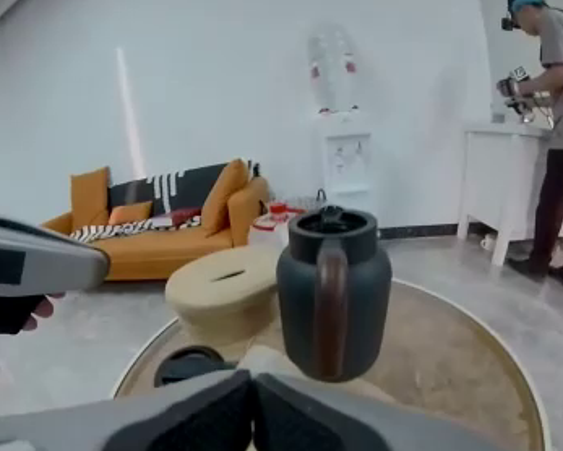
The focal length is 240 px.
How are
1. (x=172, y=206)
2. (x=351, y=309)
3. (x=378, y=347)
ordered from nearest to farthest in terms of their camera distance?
(x=351, y=309) < (x=378, y=347) < (x=172, y=206)

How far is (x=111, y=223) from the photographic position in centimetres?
155.8

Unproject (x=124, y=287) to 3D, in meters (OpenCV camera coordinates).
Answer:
(-1.068, 0.416, 1.427)

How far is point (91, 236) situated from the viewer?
1.349 meters

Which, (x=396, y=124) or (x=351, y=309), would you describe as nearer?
(x=351, y=309)

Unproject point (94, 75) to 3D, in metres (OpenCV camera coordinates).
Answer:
(-1.405, -1.223, 1.450)

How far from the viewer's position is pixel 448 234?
5.793ft

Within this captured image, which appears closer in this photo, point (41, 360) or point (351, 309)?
point (351, 309)

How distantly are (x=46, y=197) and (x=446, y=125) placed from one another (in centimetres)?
340.7

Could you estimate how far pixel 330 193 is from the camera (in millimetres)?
1392

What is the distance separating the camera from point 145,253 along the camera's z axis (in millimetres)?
1141

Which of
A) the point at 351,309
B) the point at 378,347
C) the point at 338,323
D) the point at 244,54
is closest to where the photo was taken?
the point at 338,323

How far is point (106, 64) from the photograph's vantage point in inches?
56.09

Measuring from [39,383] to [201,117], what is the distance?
71.07 inches

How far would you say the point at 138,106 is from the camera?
5.067 ft

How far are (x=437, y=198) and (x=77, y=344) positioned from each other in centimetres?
244.7

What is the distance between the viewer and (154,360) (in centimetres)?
34.5

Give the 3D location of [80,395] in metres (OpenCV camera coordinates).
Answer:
(-0.789, 0.672, 0.646)

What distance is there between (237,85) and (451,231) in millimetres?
1869

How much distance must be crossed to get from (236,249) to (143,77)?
1742 mm

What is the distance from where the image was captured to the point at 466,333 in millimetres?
361

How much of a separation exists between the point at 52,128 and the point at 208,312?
2.479 metres

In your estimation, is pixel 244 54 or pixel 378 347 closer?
pixel 378 347
